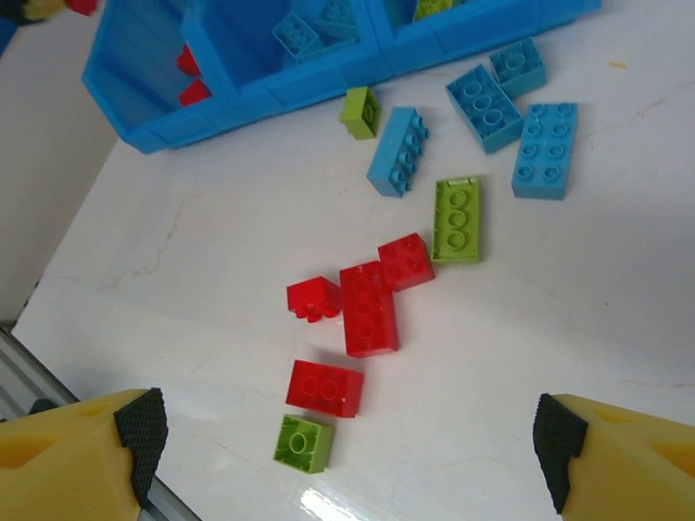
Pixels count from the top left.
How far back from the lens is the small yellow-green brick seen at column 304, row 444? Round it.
Roughly 12 inches.

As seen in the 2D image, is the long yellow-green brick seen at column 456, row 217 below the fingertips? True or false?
False.

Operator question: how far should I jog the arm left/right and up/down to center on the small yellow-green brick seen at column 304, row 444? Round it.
Approximately 1 inch left and 7 inches down.

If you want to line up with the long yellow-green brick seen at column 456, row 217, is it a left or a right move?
Pretty sure it's right.

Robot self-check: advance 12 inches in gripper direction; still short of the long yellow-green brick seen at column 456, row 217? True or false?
false

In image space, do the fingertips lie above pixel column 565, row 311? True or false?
False.

